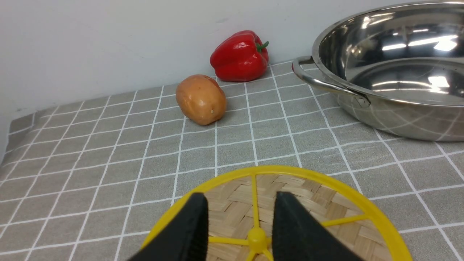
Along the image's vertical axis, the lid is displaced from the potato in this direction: down.
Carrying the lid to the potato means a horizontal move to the left in the frame.
